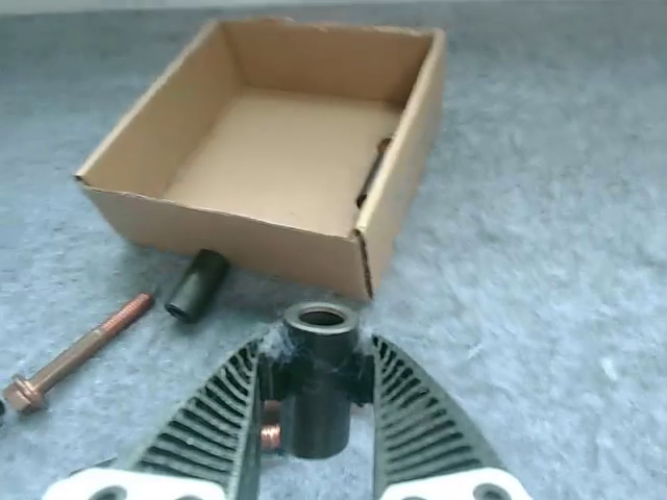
**Is the black sleeve located at [318, 391] further away from the camera than point [217, 464]?
1. Yes
2. No**
1.

**which is deeper point [106, 323] or point [529, 377]
1. point [529, 377]
2. point [106, 323]**
2.

**Point [475, 449] — depth?
1. 0.083 m
2. 0.120 m**
1.

**Camera distance of point [526, 61]?
1. 0.658 m
2. 0.321 m**
2.

